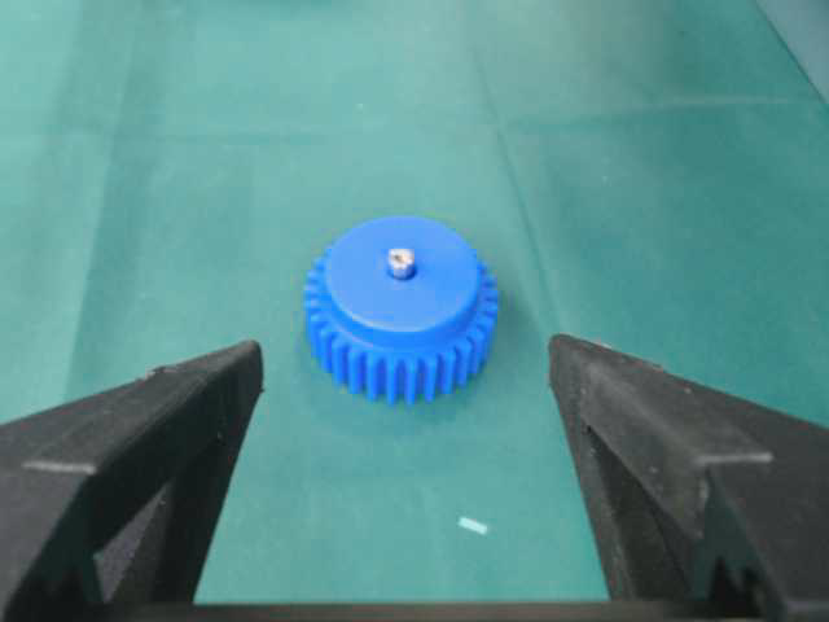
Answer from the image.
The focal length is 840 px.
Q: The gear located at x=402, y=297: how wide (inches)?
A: roughly 3.5 inches
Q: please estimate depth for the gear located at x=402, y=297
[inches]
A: roughly 14.9 inches
